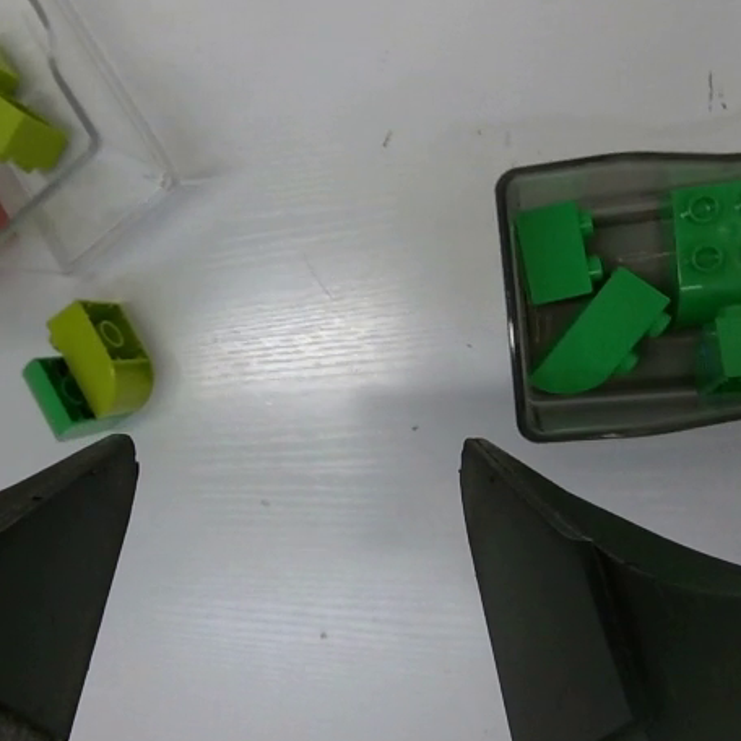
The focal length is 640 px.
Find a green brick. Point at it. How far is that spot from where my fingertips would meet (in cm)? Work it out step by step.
Where the fingertips would meet: pixel (294, 452), depth: about 14.9 cm
Green brick: pixel (624, 314), depth: about 20.4 cm
Forward = object depth - fingertip depth = 20.4 - 14.9 = 5.5 cm
Right of the fingertips: about 10.4 cm
Down from the fingertips: about -3.7 cm
Straight-line distance = sqrt(forward^2 + right^2 + down^2) = sqrt(5.5^2 + 10.4^2 + (-3.7)^2) = 12.3 cm
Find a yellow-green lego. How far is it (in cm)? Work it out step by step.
Pixel: (95, 335)
Edges: (73, 303), (136, 409)
Size in pixels = sqrt((136 - 73)^2 + (409 - 303)^2) = 123 px
Physical size: about 5.3 cm
Distance from the camera = focal length * physical size / size in pixels = 640 * 5.3 / 123 = 27.6 cm
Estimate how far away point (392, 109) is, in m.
0.26
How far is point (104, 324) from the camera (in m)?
0.28
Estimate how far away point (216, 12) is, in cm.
27.3
